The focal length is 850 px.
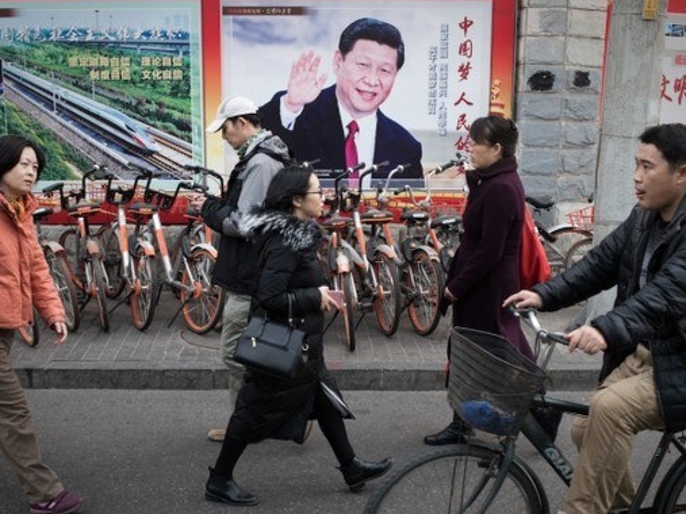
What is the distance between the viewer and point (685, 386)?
2.94 metres

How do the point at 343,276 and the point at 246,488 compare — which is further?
the point at 343,276

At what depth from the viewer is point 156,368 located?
5.77 metres

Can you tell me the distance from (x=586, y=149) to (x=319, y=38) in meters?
2.77

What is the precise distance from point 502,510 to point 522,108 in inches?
219

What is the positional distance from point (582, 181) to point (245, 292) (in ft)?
15.6

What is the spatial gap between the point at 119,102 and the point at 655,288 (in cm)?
632

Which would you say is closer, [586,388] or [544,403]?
[544,403]

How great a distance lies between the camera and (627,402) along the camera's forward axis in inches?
117

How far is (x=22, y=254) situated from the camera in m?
3.93

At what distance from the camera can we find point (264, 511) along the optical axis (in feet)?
13.1

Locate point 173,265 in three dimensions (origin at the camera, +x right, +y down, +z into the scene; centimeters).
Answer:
(-149, 8, 746)

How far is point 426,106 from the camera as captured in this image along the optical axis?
816 centimetres

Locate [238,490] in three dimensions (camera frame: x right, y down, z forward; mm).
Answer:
(-504, 1129, 4082)

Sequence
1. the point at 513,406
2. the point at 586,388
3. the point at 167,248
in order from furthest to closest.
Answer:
the point at 167,248
the point at 586,388
the point at 513,406

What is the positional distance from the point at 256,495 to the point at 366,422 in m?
1.18

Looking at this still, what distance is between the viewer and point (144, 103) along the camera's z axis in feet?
26.5

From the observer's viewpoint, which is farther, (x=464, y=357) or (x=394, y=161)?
(x=394, y=161)

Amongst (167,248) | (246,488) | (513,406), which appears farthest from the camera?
(167,248)

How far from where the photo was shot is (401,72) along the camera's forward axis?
8116mm

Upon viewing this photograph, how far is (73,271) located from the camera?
290 inches

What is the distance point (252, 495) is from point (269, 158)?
5.72ft

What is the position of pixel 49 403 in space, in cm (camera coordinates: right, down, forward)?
(-190, 95, 547)
